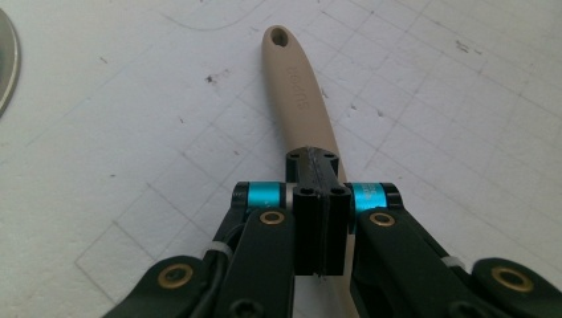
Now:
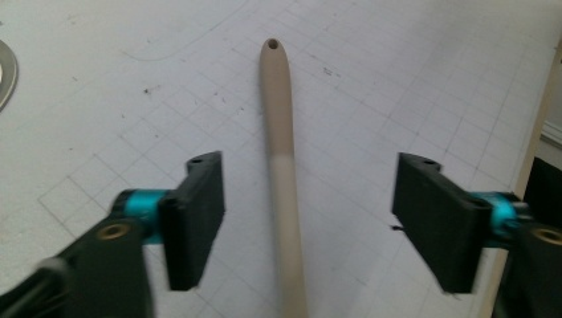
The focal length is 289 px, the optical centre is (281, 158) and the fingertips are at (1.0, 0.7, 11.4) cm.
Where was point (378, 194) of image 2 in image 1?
out of view
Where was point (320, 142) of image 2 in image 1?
[473, 160]
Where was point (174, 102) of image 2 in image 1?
[253, 97]
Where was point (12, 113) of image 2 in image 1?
[19, 117]
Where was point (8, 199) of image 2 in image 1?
[31, 262]
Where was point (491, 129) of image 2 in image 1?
out of view
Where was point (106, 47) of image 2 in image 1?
[142, 9]
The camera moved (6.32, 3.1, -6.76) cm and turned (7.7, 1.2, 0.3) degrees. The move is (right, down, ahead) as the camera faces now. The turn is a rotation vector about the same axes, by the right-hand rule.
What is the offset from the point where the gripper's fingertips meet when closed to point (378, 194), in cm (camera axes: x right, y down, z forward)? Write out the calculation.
Match in image 1: out of view, so can't triangulate
Depth ~ 19.1 cm
Right of the camera = (x - centre x) * depth / focal length = (378 - 281) * 19.1 / 289 = 6.4 cm
Down from the camera = (y - centre y) * depth / focal length = (194 - 158) * 19.1 / 289 = 2.4 cm
From the fingertips = (right, down, depth) - fingertips = (6.4, 2.4, 19.1) - (1.0, 0.7, 11.4) = (5.4, 1.7, 7.7) cm
Between the fingers? no
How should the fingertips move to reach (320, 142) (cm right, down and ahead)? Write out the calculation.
Match in image 1: (473, 160)
Lens distortion: small
With the camera's turn undone = (473, 160) rotated by (-7.7, -1.2, -0.3) degrees = (466, 198)
Disparity in x = 466 - 320 = 146 px
Pixels from centre = 466 - 281 = 185 px
Depth = (focal length * move right - pixels from centre * move ahead) / disparity = (289 * 6.32 - 185 * (-6.76)) / 146 = (1826.48 - (-1250.6)) / 146 = 3077.08 / 146 = 21.1 cm
Right of the camera = (x - centre x) * depth / focal length = (320 - 281) * 21.1 / 289 = 2.8 cm
Down from the camera = (y - centre y) * depth / focal length = (142 - 158) * 21.1 / 289 = -1.2 cm
From the fingertips = (right, down, depth) - fingertips = (2.8, -1.2, 21.1) - (1.0, 0.7, 11.4) = (1.8, -1.9, 9.7) cm
Between the fingers? no
